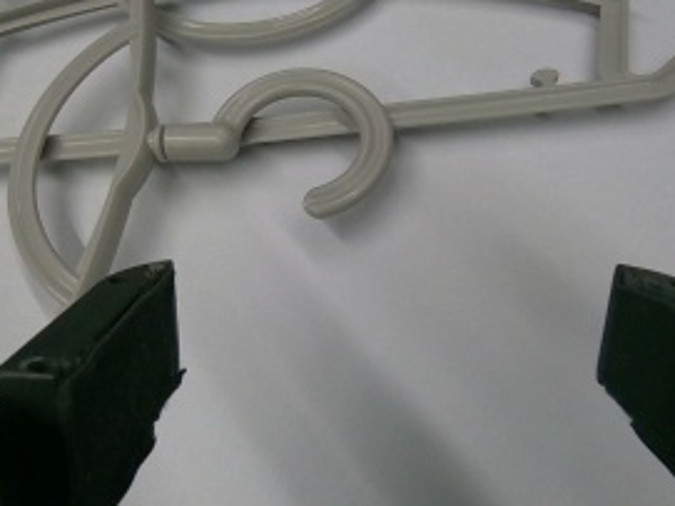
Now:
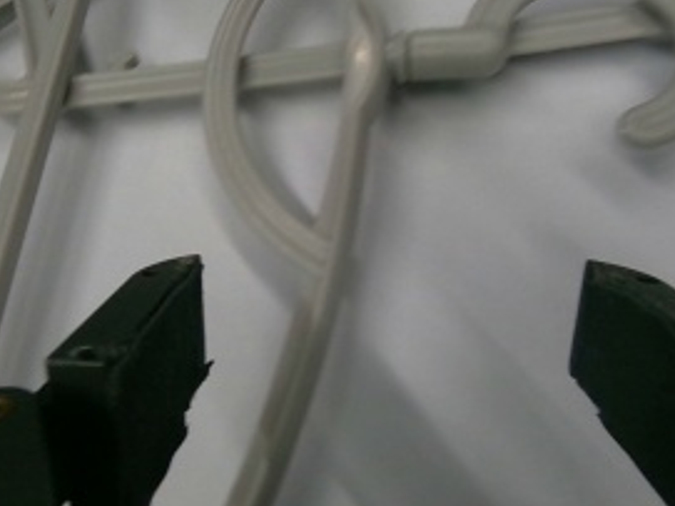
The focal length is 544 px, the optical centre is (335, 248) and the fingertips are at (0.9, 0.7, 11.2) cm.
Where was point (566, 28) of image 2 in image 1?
[295, 124]
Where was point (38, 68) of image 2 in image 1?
out of view
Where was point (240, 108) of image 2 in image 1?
[47, 176]
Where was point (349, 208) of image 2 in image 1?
[104, 260]
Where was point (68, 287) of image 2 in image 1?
out of view
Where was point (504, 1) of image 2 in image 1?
[241, 105]
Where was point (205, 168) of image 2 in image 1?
[7, 222]
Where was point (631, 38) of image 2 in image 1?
[340, 134]
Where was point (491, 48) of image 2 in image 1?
[223, 140]
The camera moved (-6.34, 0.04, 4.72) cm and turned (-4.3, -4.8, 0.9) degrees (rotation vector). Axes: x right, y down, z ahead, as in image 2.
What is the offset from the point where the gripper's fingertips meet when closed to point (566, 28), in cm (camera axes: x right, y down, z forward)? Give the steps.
Same point in image 1: (295, 124)
Lens distortion: small
Corrected for the turn = (295, 124) rotated by (4.3, 4.8, -0.9) degrees = (338, 81)
Parallax in x = 338 - 566 = -228 px
Pixels from centre = 338 - 335 = 3 px
Depth = (focal length * move right - pixels from centre * move ahead) / parallax = (544 * (-6.34) - 3 * 4.72) / (-228) = (-3448.96 - 14.16) / (-228) = -3463.12 / (-228) = 15.2 cm
Right of the camera = (x - centre x) * depth / focal length = (566 - 335) * 15.2 / 544 = 6.5 cm
Down from the camera = (y - centre y) * depth / focal length = (28 - 248) * 15.2 / 544 = -6.1 cm
Offset = (right, down, depth) - fingertips = (6.5, -6.1, 15.2) - (0.9, 0.7, 11.2) = (5.6, -6.8, 4.0) cm
Is that point where the fingertips would close? no
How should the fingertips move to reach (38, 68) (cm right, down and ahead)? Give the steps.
Same point in image 1: out of view, so can't triangulate
Estimated depth ≈ 16.5 cm
Right of the camera = (x - centre x) * depth / focal length = (38 - 335) * 16.5 / 544 = -9.0 cm
Down from the camera = (y - centre y) * depth / focal length = (68 - 248) * 16.5 / 544 = -5.5 cm
Offset = (right, down, depth) - fingertips = (-9.0, -5.5, 16.5) - (0.9, 0.7, 11.2) = (-9.9, -6.2, 5.3) cm
Is that point where the fingertips would close? no
